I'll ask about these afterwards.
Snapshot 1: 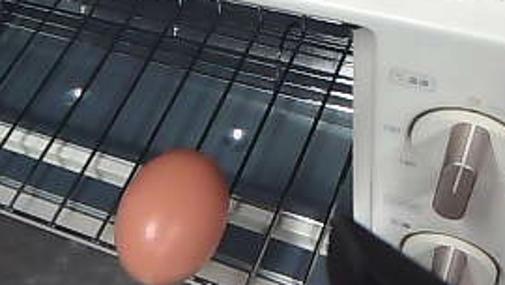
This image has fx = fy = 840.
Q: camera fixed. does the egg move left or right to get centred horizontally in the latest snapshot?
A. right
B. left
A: A. right
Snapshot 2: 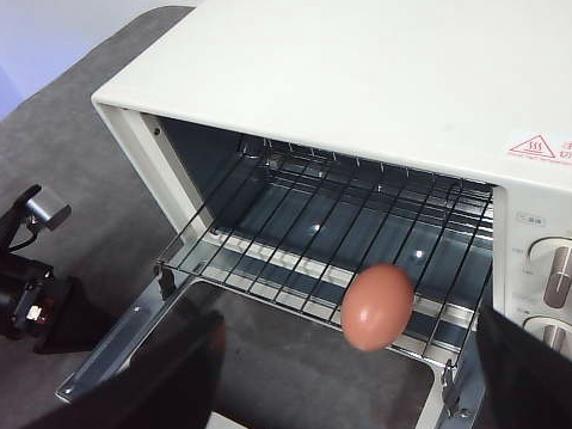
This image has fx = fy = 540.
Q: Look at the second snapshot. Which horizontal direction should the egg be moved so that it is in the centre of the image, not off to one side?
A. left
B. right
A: A. left
